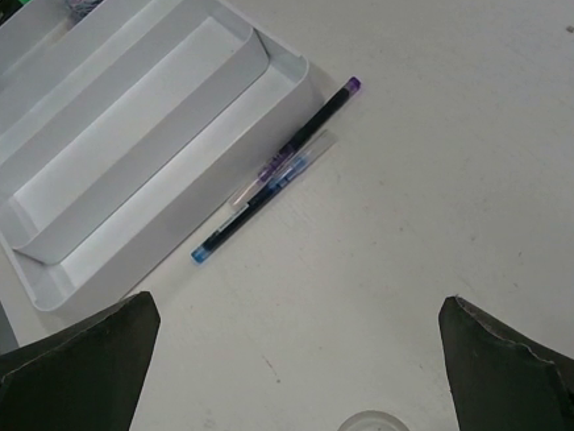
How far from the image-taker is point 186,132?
44.0cm

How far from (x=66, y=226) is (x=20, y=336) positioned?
98mm

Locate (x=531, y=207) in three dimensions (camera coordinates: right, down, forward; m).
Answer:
(0.160, -0.005, 0.328)

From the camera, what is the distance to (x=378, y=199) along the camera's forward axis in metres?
0.369

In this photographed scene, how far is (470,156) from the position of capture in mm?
359

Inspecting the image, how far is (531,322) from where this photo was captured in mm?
297

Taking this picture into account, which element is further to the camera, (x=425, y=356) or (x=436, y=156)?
(x=436, y=156)

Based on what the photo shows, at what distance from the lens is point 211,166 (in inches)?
14.90

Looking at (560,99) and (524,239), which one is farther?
(560,99)

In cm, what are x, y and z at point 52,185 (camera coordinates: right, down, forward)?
(-21.3, -2.7, 48.3)

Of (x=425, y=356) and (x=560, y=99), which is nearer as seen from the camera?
(x=425, y=356)

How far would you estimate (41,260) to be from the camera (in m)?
0.427

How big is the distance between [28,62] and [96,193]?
25.2cm

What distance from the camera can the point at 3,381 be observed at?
8.5 centimetres

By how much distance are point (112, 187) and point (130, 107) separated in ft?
0.335

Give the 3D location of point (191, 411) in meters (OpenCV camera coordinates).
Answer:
(-0.065, 0.133, 0.346)

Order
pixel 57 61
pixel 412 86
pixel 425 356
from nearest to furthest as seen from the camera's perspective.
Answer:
pixel 425 356 < pixel 412 86 < pixel 57 61

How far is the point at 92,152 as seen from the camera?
48.4 centimetres

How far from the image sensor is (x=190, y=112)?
432 millimetres

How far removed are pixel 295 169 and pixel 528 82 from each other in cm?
18.2

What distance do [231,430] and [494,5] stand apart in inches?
14.74

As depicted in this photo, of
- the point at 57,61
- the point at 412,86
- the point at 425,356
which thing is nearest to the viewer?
the point at 425,356

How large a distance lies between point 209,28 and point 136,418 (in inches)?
13.80
